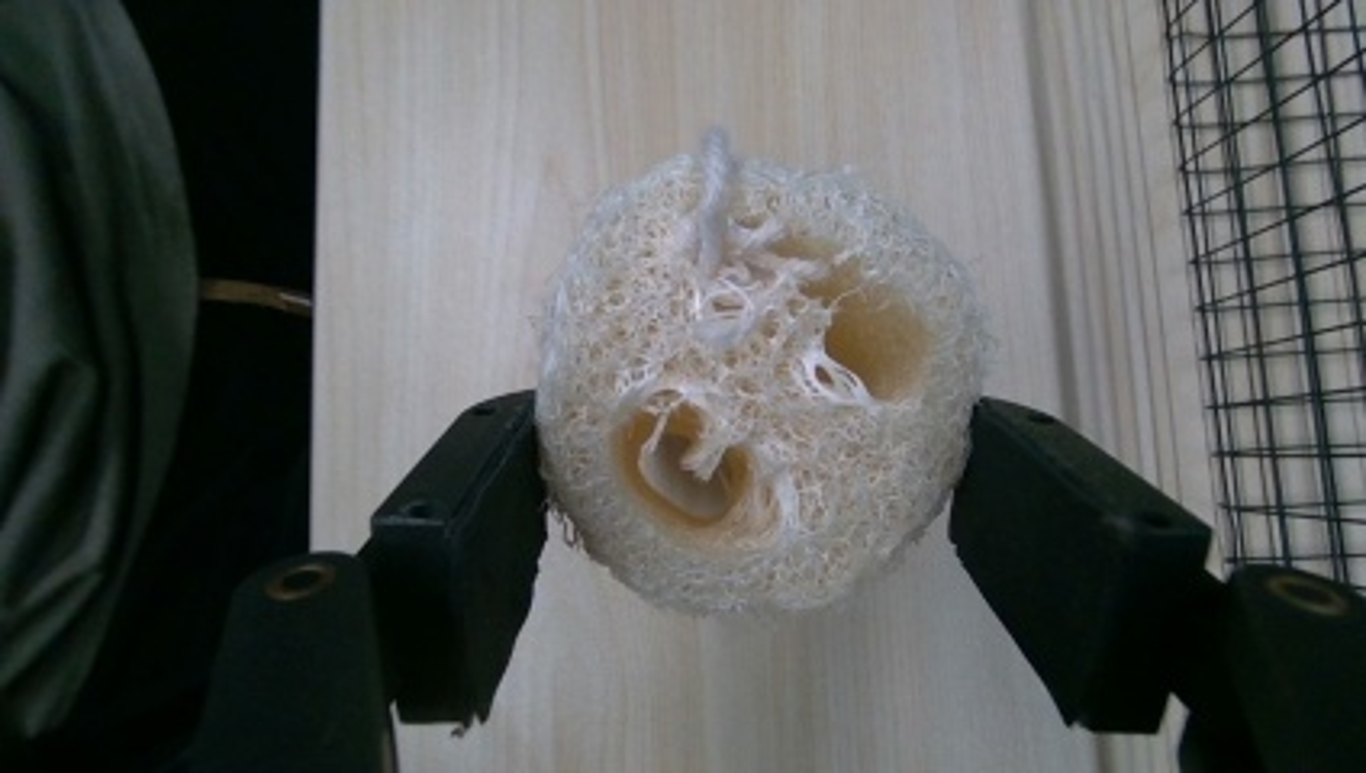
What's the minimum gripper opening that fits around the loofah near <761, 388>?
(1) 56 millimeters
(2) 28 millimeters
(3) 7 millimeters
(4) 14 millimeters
(1)
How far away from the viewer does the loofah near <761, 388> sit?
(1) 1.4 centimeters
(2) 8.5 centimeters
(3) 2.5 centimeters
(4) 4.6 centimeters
(2)
